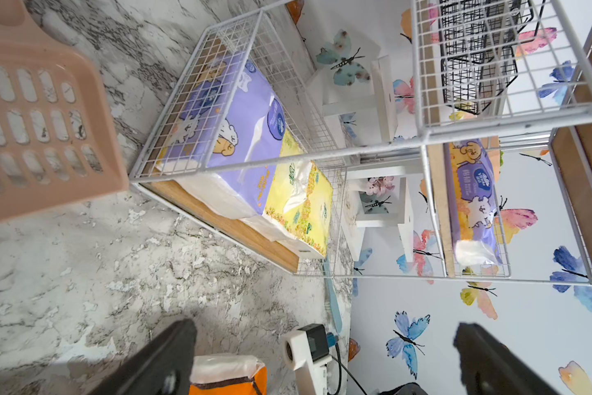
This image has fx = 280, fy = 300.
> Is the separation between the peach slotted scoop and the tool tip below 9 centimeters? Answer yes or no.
No
